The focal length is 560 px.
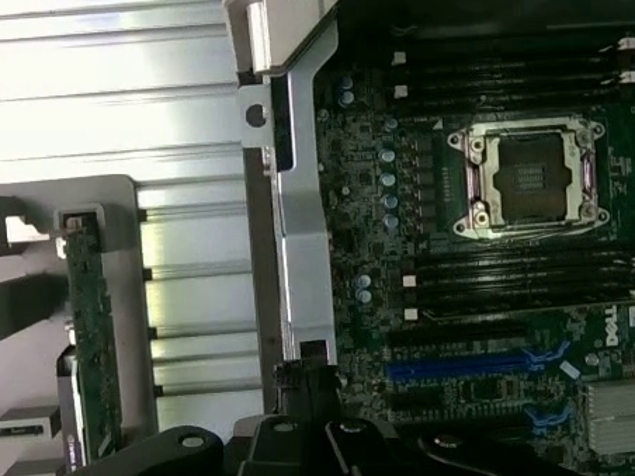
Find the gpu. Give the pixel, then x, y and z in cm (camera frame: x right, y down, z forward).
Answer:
[92, 346], at (-12.6, 6.0, 30.0)

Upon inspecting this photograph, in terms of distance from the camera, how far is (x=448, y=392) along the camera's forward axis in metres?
0.367

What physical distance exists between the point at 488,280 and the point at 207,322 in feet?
0.608

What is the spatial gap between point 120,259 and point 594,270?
309 mm

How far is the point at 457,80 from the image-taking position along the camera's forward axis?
1.158ft

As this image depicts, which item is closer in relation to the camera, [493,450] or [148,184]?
[493,450]

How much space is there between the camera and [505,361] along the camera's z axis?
14.44 inches

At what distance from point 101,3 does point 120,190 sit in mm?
124

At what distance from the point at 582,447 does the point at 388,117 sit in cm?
25.1

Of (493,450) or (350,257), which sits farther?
(350,257)

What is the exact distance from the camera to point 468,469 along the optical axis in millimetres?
98

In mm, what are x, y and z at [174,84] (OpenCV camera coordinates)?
(-94, -101, 356)

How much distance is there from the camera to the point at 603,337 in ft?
1.229

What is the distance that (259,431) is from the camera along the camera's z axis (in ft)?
0.355

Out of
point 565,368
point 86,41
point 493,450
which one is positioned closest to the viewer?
point 493,450

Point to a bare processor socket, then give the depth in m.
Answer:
[527, 176], 0.362 m

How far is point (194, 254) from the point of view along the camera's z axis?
36.5 cm

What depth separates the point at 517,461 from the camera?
0.101 m

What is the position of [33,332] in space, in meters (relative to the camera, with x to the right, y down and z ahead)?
(-0.188, 0.062, 0.353)
